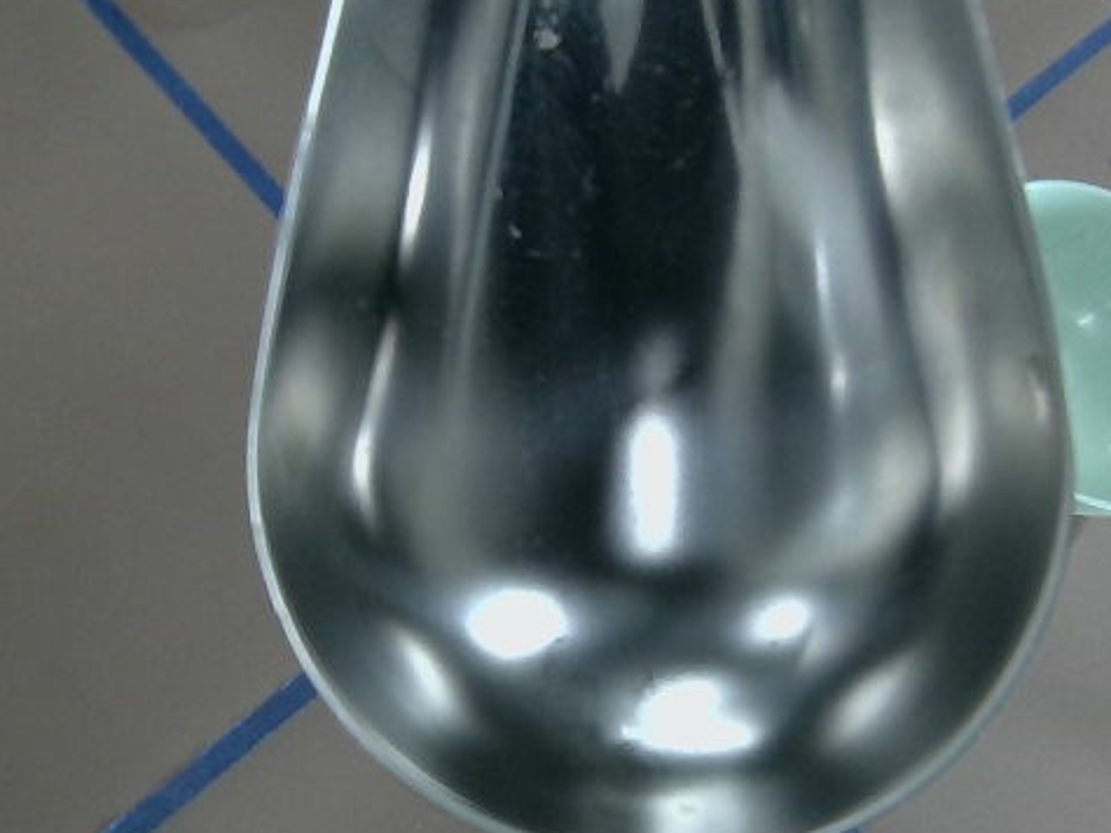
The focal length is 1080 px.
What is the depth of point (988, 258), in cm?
14.7
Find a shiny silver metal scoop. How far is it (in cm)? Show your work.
Location: (660, 441)
Edges: (253, 510), (1067, 510)
Size in the image = 1067 - 253 = 814 px
Actual size ~ 10.7 cm
Distance = focal length * actual size / size in the image = 1080 * 10.7 / 814 = 14.2 cm
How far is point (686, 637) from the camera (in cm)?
13.7
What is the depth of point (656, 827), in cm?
12.0
